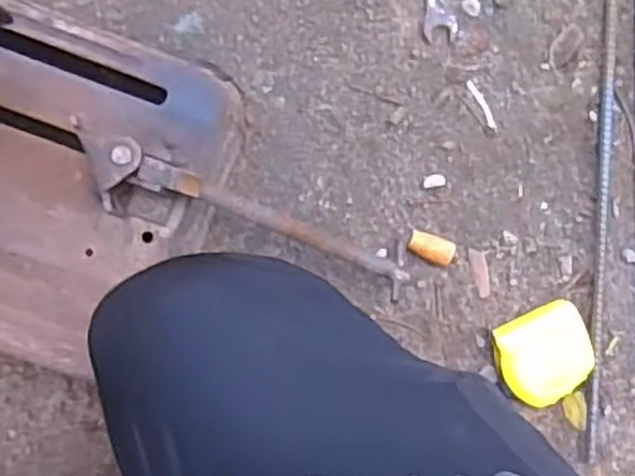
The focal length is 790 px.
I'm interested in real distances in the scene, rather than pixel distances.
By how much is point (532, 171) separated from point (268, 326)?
14.46 inches

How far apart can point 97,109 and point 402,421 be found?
0.397 m

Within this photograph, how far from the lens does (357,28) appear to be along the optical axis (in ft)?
2.447

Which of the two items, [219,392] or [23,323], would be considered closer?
[219,392]

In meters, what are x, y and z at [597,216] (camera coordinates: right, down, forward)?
(0.266, -0.020, 0.721)

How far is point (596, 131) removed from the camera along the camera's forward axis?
0.727 meters

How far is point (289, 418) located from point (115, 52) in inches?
14.88

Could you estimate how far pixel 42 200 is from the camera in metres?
0.683

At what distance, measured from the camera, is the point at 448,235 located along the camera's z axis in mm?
733

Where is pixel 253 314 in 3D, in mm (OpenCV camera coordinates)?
(-36, 45, 476)

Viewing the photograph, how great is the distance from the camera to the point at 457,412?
43.0 centimetres

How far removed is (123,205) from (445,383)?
0.343 meters

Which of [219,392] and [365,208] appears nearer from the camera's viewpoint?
[219,392]

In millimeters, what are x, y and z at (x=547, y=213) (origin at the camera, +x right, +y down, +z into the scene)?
(220, -24, 732)

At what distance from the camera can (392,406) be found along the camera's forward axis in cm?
44.2

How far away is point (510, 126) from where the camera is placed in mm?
734

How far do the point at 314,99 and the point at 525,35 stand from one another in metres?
0.210

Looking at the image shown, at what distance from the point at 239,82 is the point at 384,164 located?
15.3cm

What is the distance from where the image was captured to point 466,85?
0.735 m

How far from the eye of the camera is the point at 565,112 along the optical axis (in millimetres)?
731

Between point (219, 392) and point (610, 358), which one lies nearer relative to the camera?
point (219, 392)
